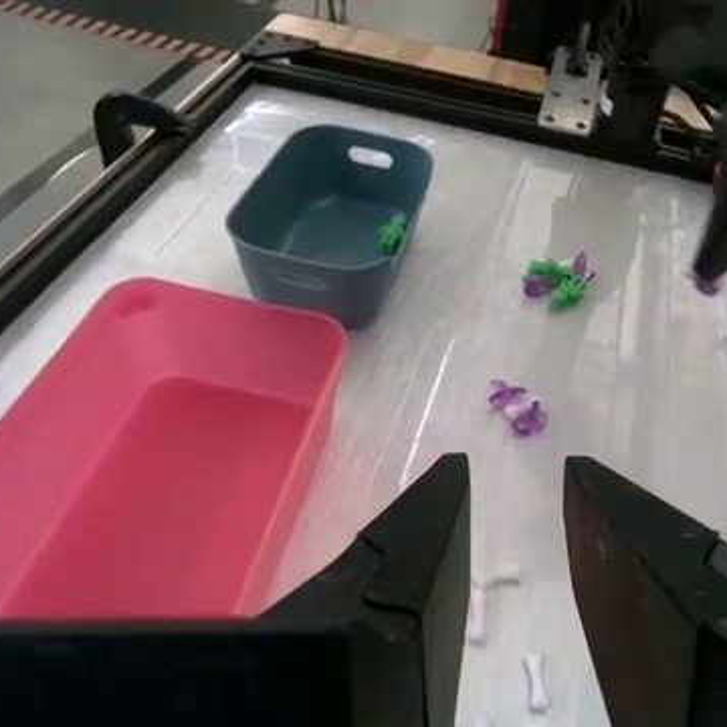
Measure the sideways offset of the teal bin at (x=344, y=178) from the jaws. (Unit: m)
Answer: 0.100 m left
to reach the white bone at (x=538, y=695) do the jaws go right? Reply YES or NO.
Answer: YES
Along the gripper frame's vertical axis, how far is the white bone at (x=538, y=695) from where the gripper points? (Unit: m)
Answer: 0.179 m down
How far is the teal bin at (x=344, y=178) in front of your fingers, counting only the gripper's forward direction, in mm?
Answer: About 420 mm
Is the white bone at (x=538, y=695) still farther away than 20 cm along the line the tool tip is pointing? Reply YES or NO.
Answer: NO
